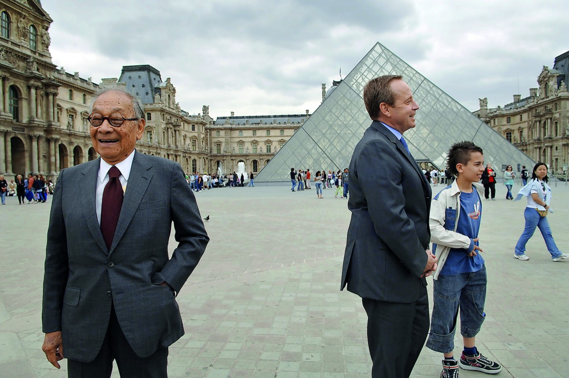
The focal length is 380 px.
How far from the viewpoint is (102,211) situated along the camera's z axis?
1460 millimetres

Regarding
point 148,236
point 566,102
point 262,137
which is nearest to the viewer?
point 148,236

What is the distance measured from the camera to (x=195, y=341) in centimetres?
281

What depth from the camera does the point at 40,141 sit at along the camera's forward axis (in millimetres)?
30172

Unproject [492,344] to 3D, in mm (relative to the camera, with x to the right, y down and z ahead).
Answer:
(1462, 1092, 2693)

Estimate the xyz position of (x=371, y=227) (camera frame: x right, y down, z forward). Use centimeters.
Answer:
(37, 16, 161)

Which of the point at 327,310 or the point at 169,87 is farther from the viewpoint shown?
the point at 169,87

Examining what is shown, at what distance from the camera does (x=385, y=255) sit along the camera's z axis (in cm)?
158

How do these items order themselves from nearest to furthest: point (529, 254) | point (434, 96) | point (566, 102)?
point (529, 254) < point (434, 96) < point (566, 102)

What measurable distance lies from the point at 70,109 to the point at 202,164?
2949 cm

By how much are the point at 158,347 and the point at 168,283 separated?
0.83 ft

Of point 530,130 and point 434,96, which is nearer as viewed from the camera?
point 434,96

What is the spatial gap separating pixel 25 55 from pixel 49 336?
35.0m

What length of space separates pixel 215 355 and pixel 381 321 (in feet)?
4.69

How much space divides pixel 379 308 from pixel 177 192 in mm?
973

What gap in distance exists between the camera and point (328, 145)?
79.3ft

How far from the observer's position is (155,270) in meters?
1.51

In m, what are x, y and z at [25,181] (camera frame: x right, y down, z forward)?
(-14.47, -0.41, 21.39)

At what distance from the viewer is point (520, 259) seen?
16.3 feet

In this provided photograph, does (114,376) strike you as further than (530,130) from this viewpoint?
No

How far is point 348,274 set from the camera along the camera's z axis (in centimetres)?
171

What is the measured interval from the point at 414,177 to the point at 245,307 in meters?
2.34

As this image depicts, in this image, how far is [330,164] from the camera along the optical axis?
78.7 feet
